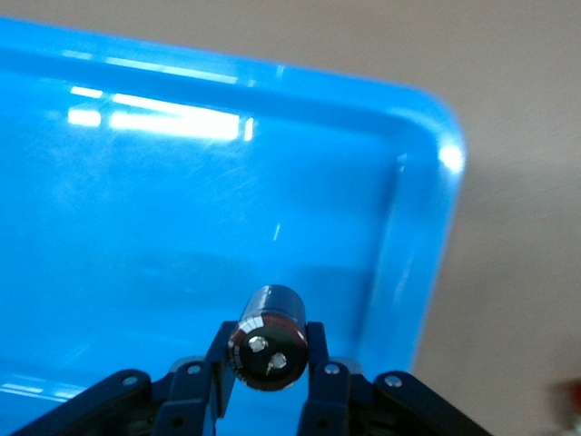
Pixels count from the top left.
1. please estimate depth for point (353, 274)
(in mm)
approx. 224 millimetres
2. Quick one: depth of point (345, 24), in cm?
approx. 19.8 centimetres
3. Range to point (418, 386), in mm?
approx. 108 millimetres
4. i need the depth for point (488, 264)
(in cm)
approx. 22.3 centimetres
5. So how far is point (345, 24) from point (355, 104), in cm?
approx. 5.5 centimetres
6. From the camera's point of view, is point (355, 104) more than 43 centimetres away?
no
